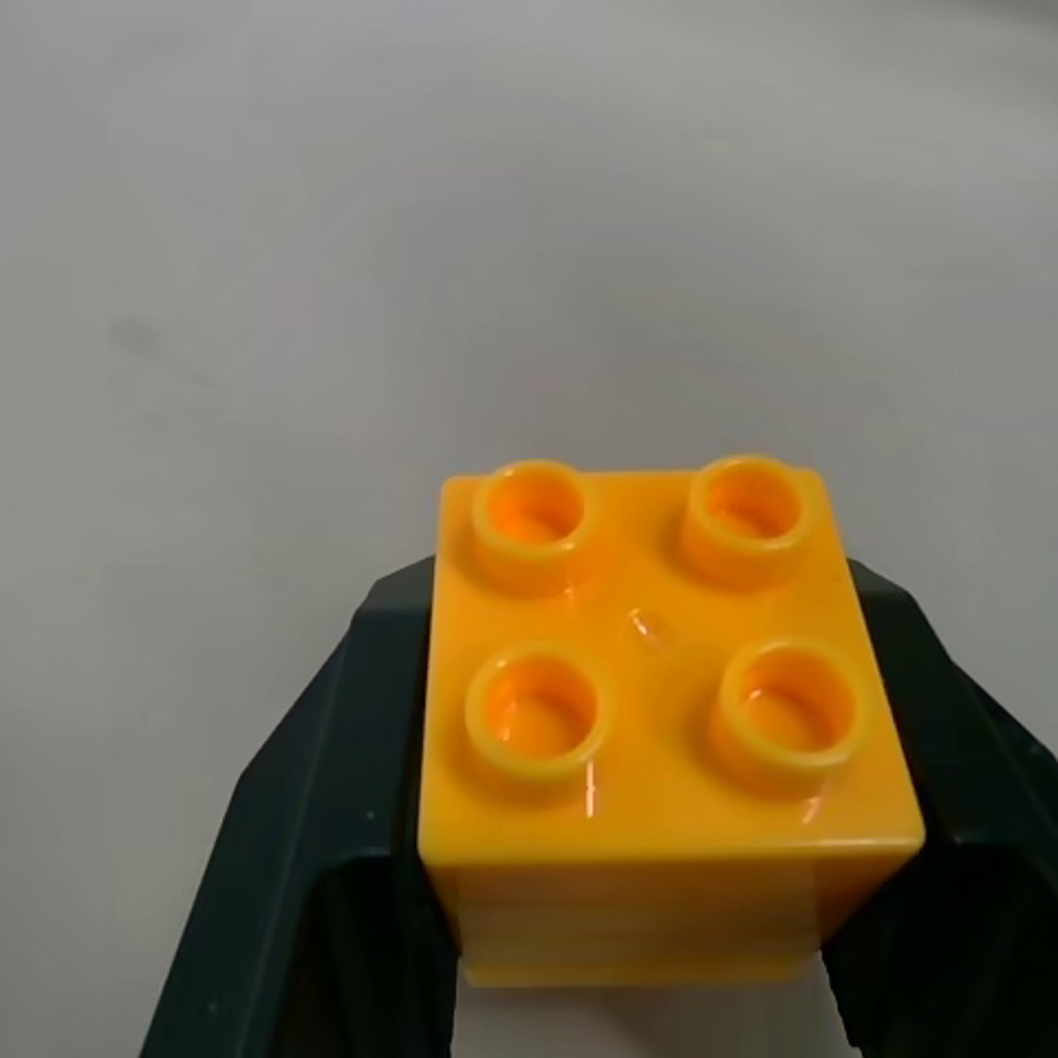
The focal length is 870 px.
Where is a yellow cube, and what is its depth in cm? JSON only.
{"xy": [666, 799], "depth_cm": 6.0}
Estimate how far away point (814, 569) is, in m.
0.07
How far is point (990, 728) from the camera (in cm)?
6.4
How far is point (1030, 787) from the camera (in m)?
0.06
